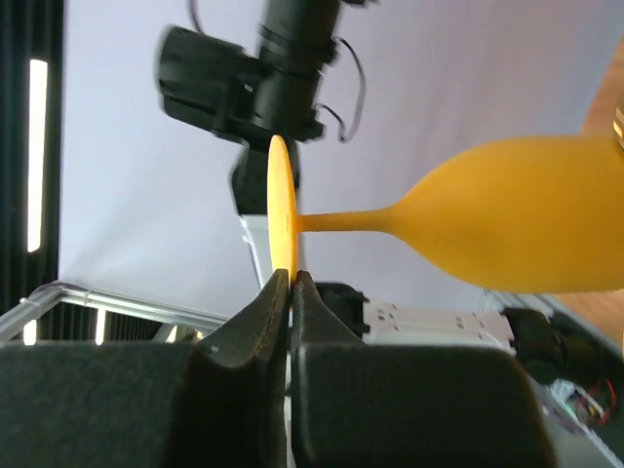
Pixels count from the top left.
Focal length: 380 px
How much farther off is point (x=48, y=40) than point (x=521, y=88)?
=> 142.8 centimeters
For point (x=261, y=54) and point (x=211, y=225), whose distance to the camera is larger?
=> Point (x=211, y=225)
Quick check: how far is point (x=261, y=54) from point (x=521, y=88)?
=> 61.9 centimeters
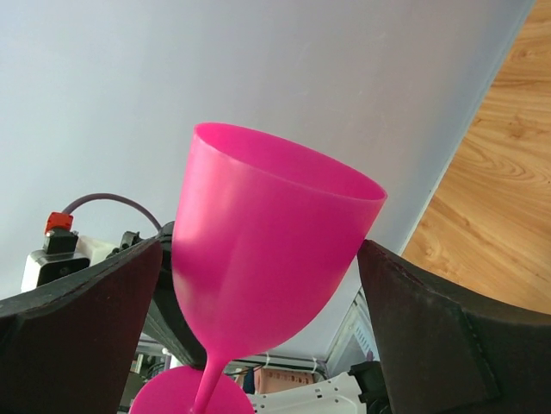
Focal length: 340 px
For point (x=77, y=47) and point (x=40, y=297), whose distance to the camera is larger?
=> Point (x=77, y=47)
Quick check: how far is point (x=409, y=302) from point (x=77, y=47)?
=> 63.3 centimeters
